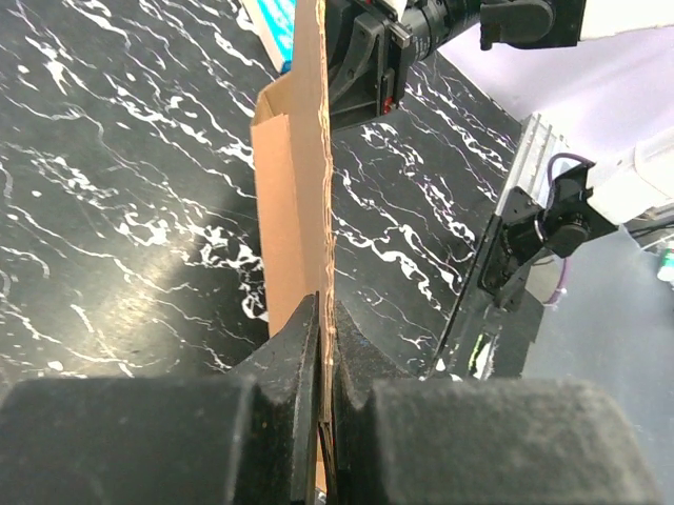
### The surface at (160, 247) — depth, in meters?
Approximately 0.380 m.

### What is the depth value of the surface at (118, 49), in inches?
About 16.6 in.

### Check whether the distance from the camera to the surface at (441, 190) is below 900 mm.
yes

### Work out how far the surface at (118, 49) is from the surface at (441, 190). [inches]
roughly 16.5 in

